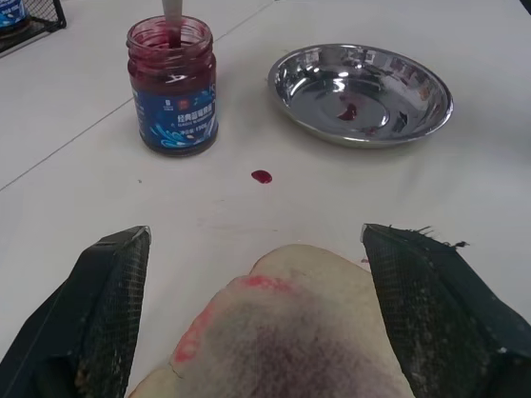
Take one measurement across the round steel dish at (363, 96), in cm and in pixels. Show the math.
True span ≈ 13.9 cm
Edges: (270, 96), (451, 96)
Span in the image = 451 - 270 = 181 px
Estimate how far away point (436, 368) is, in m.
0.070
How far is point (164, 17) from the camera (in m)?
0.242
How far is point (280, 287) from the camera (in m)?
0.188
